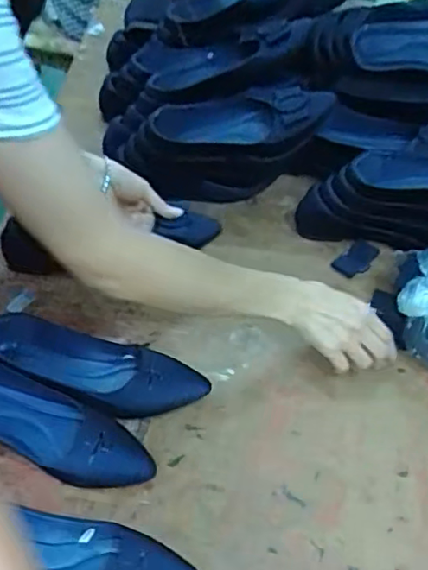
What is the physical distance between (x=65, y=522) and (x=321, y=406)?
319mm

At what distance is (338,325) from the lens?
2.236ft

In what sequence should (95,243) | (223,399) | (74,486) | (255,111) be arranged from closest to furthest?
(95,243) → (74,486) → (223,399) → (255,111)

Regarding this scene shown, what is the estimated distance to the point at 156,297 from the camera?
582 millimetres

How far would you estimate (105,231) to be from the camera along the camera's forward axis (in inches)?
20.66

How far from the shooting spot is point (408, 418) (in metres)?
0.671

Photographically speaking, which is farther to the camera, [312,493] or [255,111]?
[255,111]

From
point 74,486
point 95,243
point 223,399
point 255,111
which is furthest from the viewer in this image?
point 255,111

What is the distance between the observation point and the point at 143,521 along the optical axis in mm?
563

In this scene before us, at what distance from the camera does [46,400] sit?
649 millimetres

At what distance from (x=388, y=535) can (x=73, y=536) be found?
31.7cm

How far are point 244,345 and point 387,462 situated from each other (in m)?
0.229

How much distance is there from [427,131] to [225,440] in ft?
1.780

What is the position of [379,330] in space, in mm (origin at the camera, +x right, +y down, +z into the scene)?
(196, 57, 702)

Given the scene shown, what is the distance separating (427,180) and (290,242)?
0.656ft

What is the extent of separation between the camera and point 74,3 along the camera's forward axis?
1.720m

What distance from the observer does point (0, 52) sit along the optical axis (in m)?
0.453

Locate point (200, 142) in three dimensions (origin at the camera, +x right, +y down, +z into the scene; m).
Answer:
(-0.020, -0.192, 0.888)

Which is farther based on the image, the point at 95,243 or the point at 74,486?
the point at 74,486

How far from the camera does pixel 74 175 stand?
0.496 m

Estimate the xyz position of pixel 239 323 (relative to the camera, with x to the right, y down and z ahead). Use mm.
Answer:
(33, 53, 765)

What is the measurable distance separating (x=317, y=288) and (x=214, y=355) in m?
0.149
